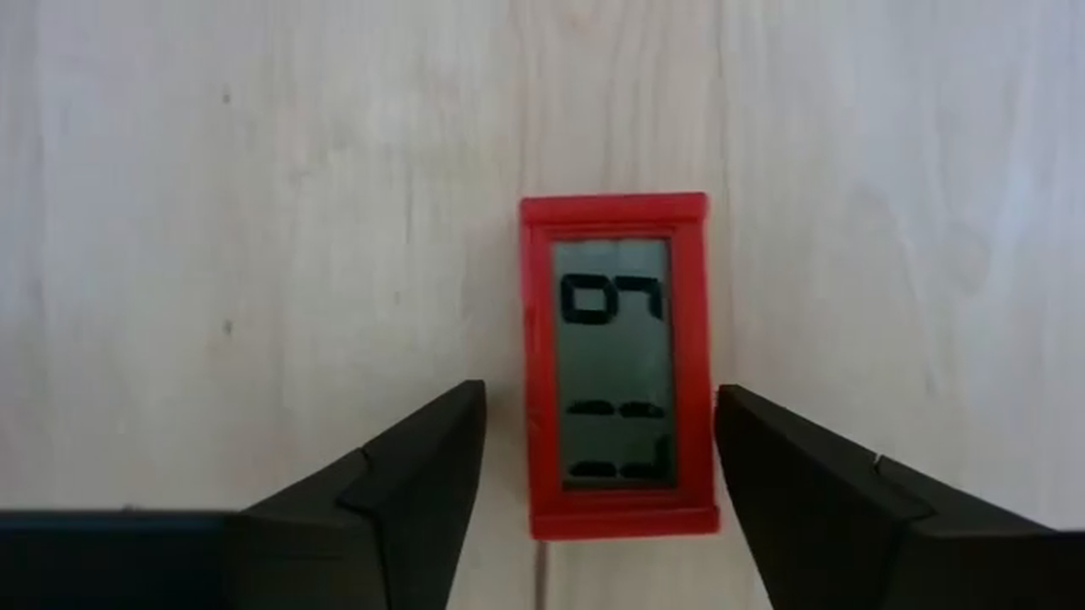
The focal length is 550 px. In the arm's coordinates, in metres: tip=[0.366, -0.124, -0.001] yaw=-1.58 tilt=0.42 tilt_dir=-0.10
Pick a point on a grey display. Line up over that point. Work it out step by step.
Grey display: pixel (614, 366)
Where the gripper would land: (598, 406)
Gap right in the picture: about 0.002 m
Gap up in the picture: about 0.008 m
Picture right, in the arm's axes = (cos(yaw), sin(yaw)) = (cos(-1.58), sin(-1.58)) = (-0.009, -1.000)
Picture up, in the arm's axes = (-sin(yaw), cos(yaw)) = (1.000, -0.009)
Move = gap right * picture right + gap up * picture up = 0.002 * (-0.009, -1.000) + 0.008 * (1.000, -0.009) = (0.008, -0.002) m
Target = tip + move = (0.366, -0.124) + (0.008, -0.002) = (0.374, -0.126) m
Distance to move = sqrt(0.008^2 + (-0.002)^2) = 0.008 m
Lined up before the move (within 0.02 m)? 0.008 < 0.02, so yes
